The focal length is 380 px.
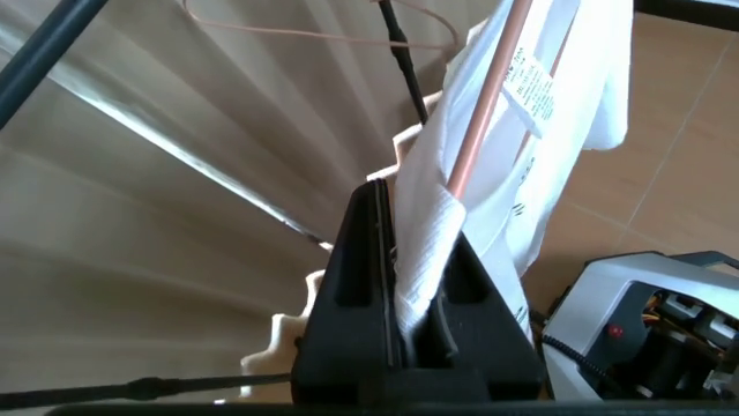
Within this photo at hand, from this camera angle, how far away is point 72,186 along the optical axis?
64.6 centimetres

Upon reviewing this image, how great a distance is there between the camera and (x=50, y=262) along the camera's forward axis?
2.213 feet

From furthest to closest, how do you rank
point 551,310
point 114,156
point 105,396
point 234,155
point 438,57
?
point 438,57
point 551,310
point 234,155
point 114,156
point 105,396

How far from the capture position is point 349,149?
1294 mm

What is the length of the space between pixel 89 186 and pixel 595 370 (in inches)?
44.52

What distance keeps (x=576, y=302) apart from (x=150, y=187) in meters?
1.05

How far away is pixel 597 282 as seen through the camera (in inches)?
37.57

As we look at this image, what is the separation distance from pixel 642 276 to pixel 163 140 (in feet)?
3.73

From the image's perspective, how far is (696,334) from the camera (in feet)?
2.92

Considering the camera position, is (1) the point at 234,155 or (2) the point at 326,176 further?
(2) the point at 326,176

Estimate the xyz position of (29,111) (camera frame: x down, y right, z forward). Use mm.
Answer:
(-144, -494, 546)

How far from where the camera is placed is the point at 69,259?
69.9 cm

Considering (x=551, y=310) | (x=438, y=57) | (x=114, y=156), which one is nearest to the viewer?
(x=114, y=156)

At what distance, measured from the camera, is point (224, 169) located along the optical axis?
3.033 feet

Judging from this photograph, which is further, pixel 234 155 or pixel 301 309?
pixel 301 309

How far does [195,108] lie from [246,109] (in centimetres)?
12.6

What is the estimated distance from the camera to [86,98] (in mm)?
603

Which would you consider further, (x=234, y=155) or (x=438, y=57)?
(x=438, y=57)

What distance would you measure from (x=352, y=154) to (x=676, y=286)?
3.191 ft

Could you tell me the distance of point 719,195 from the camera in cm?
114.9

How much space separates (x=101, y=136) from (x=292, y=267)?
81.0 centimetres

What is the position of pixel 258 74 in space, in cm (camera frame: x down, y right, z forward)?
(-30.8, -24.8, 85.5)

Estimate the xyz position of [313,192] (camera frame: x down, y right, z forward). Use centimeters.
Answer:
(-5.7, -17.8, 125.6)
